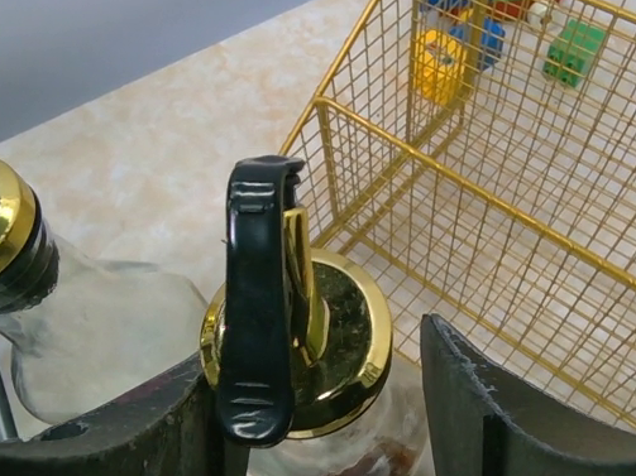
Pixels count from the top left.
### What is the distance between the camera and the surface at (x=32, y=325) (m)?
It's 0.148 meters away.

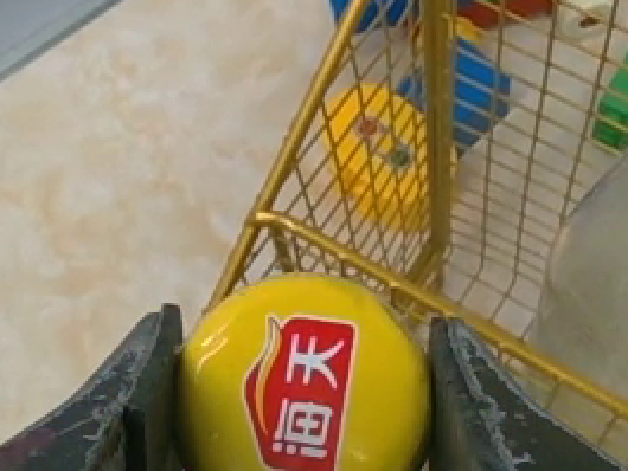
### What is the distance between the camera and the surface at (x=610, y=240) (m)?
It's 0.182 meters away.

